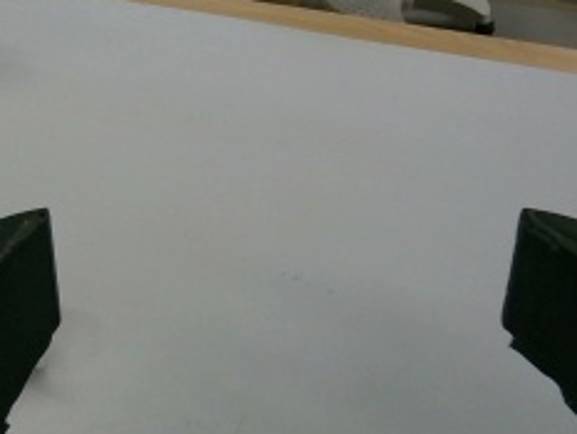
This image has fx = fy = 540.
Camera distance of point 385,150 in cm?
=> 28.6 centimetres
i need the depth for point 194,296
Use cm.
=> 20.3 centimetres
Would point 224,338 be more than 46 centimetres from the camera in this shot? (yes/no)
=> No
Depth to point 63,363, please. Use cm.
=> 17.7 centimetres
